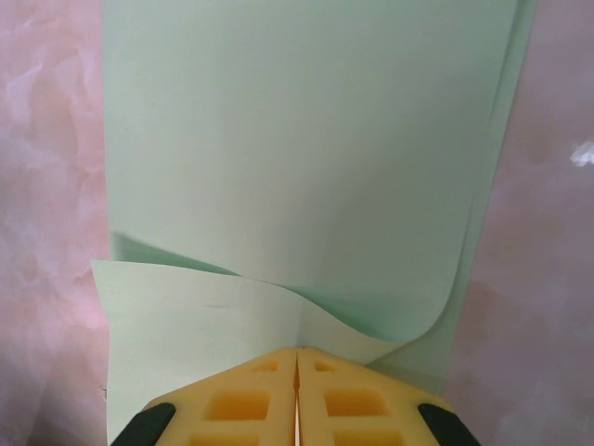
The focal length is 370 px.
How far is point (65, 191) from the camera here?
0.115 metres

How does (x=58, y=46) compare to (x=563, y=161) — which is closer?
(x=563, y=161)

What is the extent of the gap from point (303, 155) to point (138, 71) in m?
0.051

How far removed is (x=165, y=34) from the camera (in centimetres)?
8.8

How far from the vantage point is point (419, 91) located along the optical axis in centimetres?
6.8

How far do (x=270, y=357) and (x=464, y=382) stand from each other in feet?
0.139

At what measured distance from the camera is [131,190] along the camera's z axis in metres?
0.103

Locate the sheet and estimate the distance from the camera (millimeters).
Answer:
(297,139), 79 millimeters

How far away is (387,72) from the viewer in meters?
0.070

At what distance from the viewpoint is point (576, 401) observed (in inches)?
2.72

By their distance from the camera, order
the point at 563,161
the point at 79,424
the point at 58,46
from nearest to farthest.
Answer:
the point at 563,161 → the point at 58,46 → the point at 79,424

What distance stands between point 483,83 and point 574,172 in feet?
0.072

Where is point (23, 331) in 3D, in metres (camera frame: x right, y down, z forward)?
(-0.108, 0.041, 0.143)

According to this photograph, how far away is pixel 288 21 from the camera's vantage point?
76 mm

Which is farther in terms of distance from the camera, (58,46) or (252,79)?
(58,46)

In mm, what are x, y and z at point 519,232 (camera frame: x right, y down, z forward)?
(41, 1, 67)

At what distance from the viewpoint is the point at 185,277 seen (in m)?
0.098

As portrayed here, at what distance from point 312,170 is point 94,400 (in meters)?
0.122
